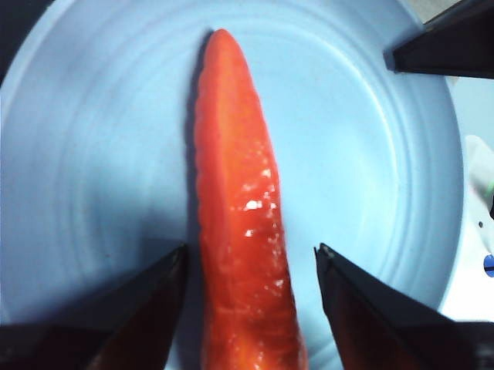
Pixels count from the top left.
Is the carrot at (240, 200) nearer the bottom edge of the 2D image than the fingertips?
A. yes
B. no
B
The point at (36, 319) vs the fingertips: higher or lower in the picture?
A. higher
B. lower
B
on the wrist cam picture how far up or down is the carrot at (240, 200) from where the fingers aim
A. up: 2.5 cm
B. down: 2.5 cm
A
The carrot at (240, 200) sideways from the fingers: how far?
left: 0.4 cm
